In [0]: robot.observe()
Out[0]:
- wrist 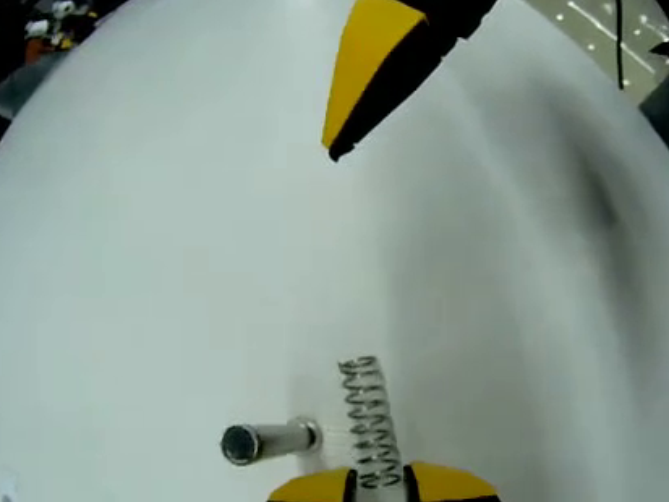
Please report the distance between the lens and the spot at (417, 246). Approx. 15.4 cm
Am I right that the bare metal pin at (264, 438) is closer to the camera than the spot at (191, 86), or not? Yes
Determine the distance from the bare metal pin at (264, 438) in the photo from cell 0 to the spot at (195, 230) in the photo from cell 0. Approx. 13.8 cm
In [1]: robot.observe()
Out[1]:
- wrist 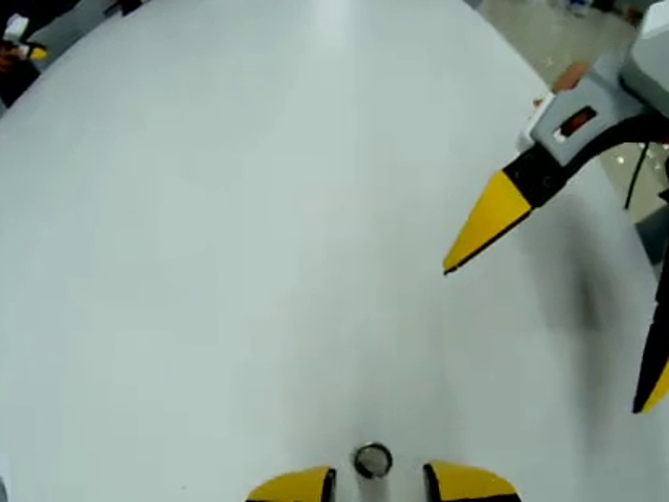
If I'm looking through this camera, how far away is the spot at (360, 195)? Approx. 26.1 cm
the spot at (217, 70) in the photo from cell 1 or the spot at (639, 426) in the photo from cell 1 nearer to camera The spot at (639, 426) in the photo from cell 1
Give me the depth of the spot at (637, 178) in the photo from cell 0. Approx. 14.7 cm
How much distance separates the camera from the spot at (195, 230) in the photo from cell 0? Approx. 18.9 cm
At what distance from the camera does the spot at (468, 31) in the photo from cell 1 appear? Approx. 48.8 cm
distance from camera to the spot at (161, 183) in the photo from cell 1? Approx. 28.1 cm
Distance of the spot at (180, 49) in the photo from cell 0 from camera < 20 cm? No
